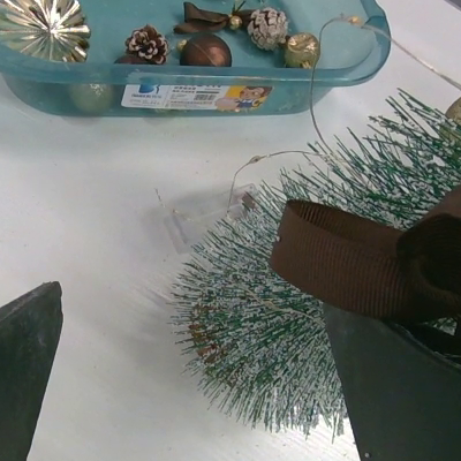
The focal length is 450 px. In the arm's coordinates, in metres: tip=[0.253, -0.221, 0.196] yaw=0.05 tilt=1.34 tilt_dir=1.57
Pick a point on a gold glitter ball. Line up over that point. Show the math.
Gold glitter ball: pixel (302, 45)
Where the gripper would land: (137, 378)
Offset right in the image: about 0.143 m
Offset up in the image: about 0.321 m
Image right, in the arm's axes = (cos(yaw), sin(yaw)) = (cos(0.05), sin(0.05)) = (0.999, 0.050)
Image up, in the arm's axes = (-sin(yaw), cos(yaw)) = (-0.050, 0.999)
Move = offset right * image right + offset up * image up = 0.143 * (0.999, 0.050) + 0.321 * (-0.050, 0.999) = (0.127, 0.328) m
Target = tip + move = (0.253, -0.221) + (0.127, 0.328) = (0.380, 0.107) m
Distance to move = sqrt(0.127^2 + 0.328^2) = 0.352 m
Lined up before moving (within 0.02 m)? 0.352 >= 0.02, so no
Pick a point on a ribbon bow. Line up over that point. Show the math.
Ribbon bow: pixel (369, 269)
Where the gripper would land: (137, 378)
Offset right in the image: about 0.034 m
Offset up in the image: about -0.009 m (measured in the arm's xy plane; from this camera angle, the point appears above the landing spot)
Image right, in the arm's axes = (cos(yaw), sin(yaw)) = (cos(0.05), sin(0.05)) = (0.999, 0.050)
Image up, in the arm's axes = (-sin(yaw), cos(yaw)) = (-0.050, 0.999)
Move = offset right * image right + offset up * image up = 0.034 * (0.999, 0.050) + (-0.009) * (-0.050, 0.999) = (0.034, -0.007) m
Target = tip + move = (0.253, -0.221) + (0.034, -0.007) = (0.287, -0.228) m
Distance to move = sqrt(0.034^2 + (-0.007)^2) = 0.035 m
Lined up before moving (within 0.02 m)? 0.035 >= 0.02, so no
